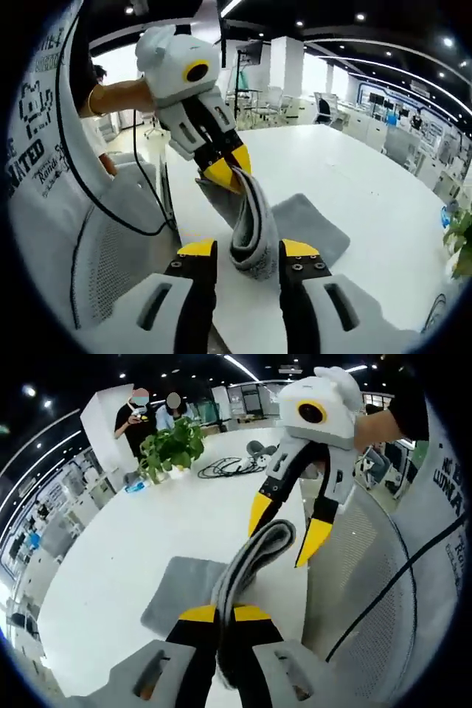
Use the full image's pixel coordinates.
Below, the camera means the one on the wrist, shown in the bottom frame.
- How much extra distance from the camera does the white tabletop at (132,554) have compared with the towel at (251,561)?
- 29.9 centimeters
- Please tell me the depth of the plant at (174,446) as seen from the camera.
- 58.3 centimeters
- Work out how far the surface at (157,436) is from the camera's viewpoint.
- 56.0 centimeters
- Which object has the greater depth, the surface at (197,470) or the surface at (133,464)?
- the surface at (133,464)
- Estimate the real-world distance between the towel at (251,561) and the plant at (174,446).
- 66.8 centimeters
- How far does the surface at (257,461) lie from the point of view of this shot?
- 64.2 centimeters
- Please report the distance between the lens and the surface at (211,441).
- 125.6 centimeters
- Give the depth of the surface at (214,516) relative to the camera.
- 47.0 centimeters
